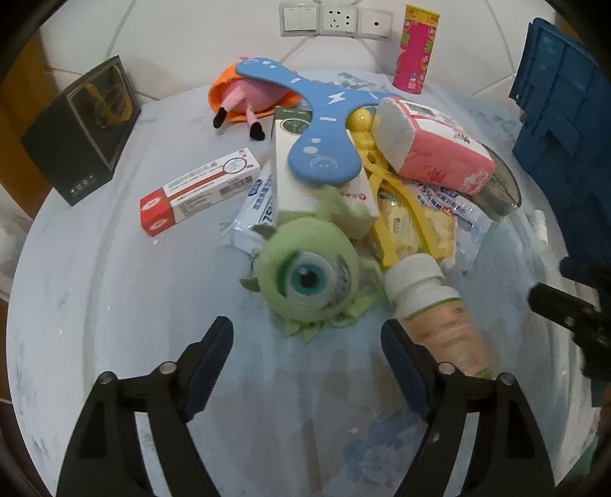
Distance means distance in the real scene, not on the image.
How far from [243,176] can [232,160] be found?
26mm

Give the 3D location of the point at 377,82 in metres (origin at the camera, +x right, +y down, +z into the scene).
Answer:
(0.151, -0.359, 0.367)

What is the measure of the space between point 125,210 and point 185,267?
0.463ft

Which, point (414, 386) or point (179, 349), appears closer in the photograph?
point (414, 386)

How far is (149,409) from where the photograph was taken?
4.6 centimetres

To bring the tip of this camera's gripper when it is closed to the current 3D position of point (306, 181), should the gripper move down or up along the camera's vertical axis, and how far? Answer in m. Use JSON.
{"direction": "up", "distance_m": 0.086}

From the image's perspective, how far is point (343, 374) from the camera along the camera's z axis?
0.492ft

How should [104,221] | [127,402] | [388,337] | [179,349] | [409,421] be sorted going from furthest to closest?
[104,221], [179,349], [409,421], [388,337], [127,402]

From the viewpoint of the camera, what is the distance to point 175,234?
0.206 meters

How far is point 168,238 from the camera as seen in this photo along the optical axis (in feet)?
0.672

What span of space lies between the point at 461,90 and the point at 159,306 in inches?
31.39

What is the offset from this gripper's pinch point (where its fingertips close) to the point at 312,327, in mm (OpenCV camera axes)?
(6, 15, 34)

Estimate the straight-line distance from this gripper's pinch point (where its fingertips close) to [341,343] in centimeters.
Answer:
4.9

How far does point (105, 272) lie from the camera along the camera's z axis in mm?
188

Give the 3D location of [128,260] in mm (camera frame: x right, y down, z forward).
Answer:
(-183, 2, 195)

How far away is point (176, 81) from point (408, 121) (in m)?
0.541

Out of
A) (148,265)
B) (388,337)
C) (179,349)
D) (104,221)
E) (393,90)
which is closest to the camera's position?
(388,337)

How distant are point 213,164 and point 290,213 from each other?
5.08 inches

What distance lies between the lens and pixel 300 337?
0.163 meters

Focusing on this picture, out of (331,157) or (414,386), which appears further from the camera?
(331,157)

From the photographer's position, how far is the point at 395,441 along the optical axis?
0.123 m

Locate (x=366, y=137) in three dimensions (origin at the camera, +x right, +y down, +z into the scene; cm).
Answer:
(6.6, -12.8, 22.2)

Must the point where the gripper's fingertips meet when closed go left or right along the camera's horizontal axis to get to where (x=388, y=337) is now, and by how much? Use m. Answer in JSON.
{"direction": "right", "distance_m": 0.037}

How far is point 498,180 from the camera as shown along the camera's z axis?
0.598 feet

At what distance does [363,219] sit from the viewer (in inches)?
6.36

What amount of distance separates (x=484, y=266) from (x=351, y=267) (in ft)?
0.510
